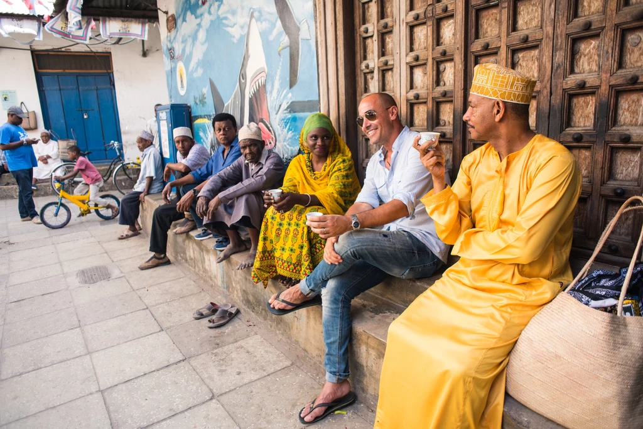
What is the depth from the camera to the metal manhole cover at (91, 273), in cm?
494.5
